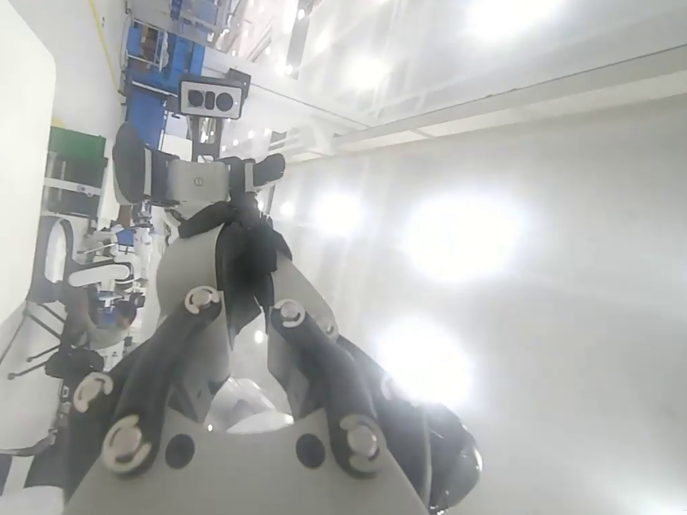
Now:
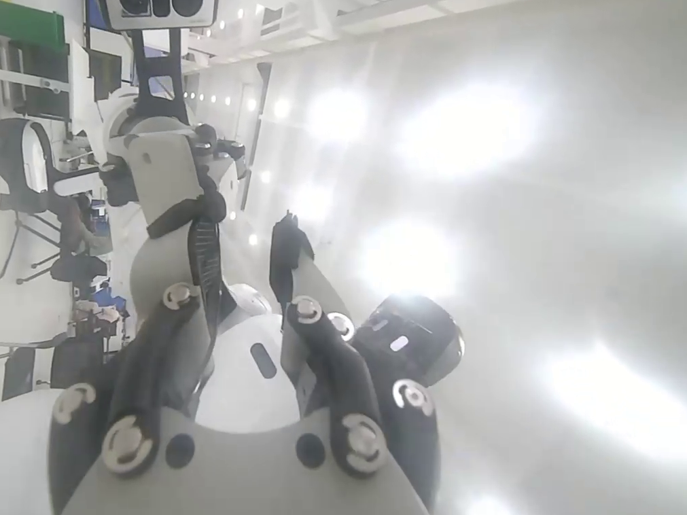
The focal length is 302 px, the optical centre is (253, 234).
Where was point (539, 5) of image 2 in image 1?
[503, 132]
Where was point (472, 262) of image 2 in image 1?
[493, 367]
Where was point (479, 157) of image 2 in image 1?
[478, 257]
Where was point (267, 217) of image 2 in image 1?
hidden
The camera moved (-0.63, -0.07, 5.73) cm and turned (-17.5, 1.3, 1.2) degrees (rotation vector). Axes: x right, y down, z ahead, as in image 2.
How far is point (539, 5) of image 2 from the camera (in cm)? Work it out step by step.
Match in image 1: (503, 132)
Lens distortion: small
Corrected for the turn = (503, 132) rotated by (17.5, -1.3, -1.2) degrees = (530, 10)
Parallax in x = 530 - 539 = -9 px, too small to triangulate
Estimated depth ≈ 199.3 cm
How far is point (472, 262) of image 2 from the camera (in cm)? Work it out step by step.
Match in image 1: (493, 367)
Lens distortion: small
Corrected for the turn = (493, 367) rotated by (17.5, -1.3, -1.2) degrees = (466, 262)
Parallax in x = 466 - 472 = -6 px, too small to triangulate
Estimated depth ≈ 227.9 cm
